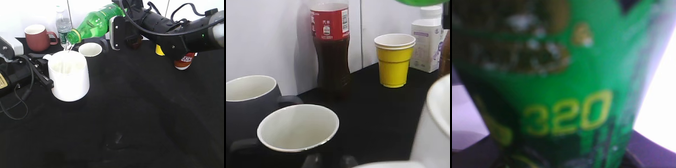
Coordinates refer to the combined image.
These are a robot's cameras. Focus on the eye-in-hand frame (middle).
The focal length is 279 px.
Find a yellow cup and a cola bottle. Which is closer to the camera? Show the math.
Yellow cup: pixel (393, 59), depth ≈ 48.5 cm
Cola bottle: pixel (329, 37), depth ≈ 43.6 cm
Depths: 43.6 < 48.5
Closer: cola bottle
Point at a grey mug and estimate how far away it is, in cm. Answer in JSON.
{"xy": [247, 108], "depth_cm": 33.4}
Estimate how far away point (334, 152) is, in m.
0.26
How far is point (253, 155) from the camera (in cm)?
28.1
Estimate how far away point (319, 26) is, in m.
0.43
